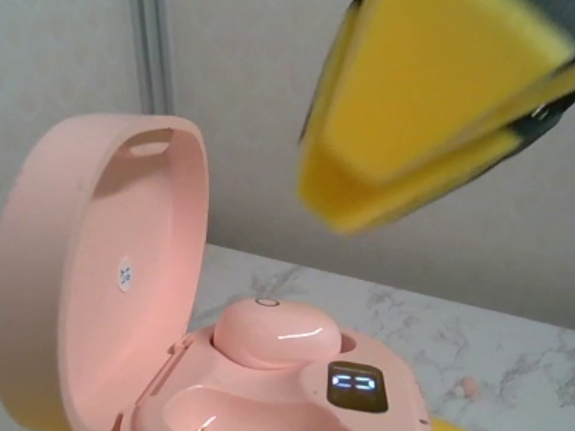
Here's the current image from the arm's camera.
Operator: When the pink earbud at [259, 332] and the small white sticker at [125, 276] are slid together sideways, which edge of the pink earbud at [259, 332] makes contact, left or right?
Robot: Left
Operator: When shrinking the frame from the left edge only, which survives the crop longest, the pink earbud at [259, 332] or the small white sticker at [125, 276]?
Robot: The pink earbud
